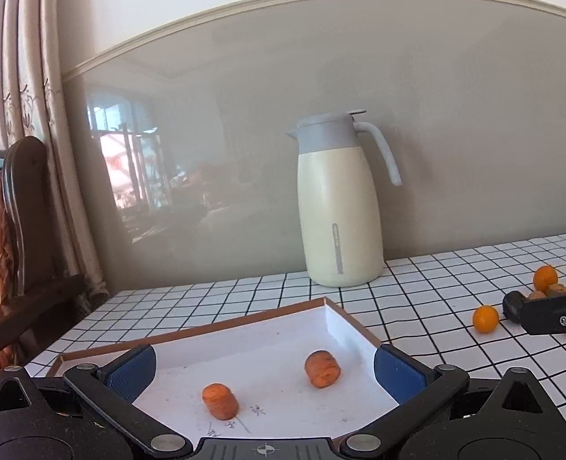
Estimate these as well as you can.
camera depth of the shallow white tray at (349, 329): 12.8 inches
the spot at pixel (424, 91) camera range: 22.9 inches
the spot at pixel (506, 247) farther than the spot at pixel (318, 306) by: 6.7 inches
true distance the shallow white tray at (349, 329) to the spot at pixel (424, 91): 19.8 inches
further back: the spot at pixel (351, 119) or the spot at pixel (178, 84): the spot at pixel (178, 84)
Euclidean the spot at pixel (318, 306)–the spot at pixel (178, 84): 20.9 inches
